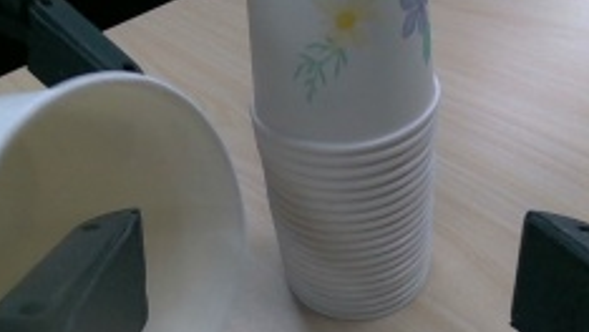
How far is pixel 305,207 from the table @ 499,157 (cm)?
about 16.2 centimetres
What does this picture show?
A stack of white paper cups, the top one with a floral print, stands on a light wooden surface beside another white cup lying open toward the camera, with dark gripper fingers at the edges.
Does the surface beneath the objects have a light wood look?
Yes, it does.
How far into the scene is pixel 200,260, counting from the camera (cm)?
about 16.5 centimetres
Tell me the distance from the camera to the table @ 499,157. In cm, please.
about 32.5 centimetres
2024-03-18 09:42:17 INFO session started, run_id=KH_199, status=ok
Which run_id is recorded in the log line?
KH_199
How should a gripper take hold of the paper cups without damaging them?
Close the jaws gently around the sides, since paper cups crush easily.
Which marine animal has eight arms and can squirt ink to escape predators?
The octopus has eight arms and can squirt ink.
